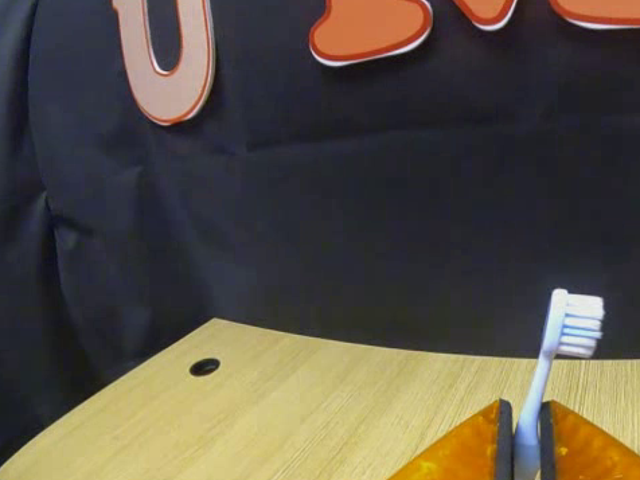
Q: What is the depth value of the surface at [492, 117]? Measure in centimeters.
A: 30.9 cm
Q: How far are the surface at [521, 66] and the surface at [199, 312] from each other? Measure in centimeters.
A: 71.1 cm
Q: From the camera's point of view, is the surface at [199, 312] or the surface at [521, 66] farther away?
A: the surface at [199, 312]
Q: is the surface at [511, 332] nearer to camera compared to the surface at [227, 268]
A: yes
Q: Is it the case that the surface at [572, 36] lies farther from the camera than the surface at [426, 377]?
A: no
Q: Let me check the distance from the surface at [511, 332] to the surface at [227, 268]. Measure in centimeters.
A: 41.6 cm
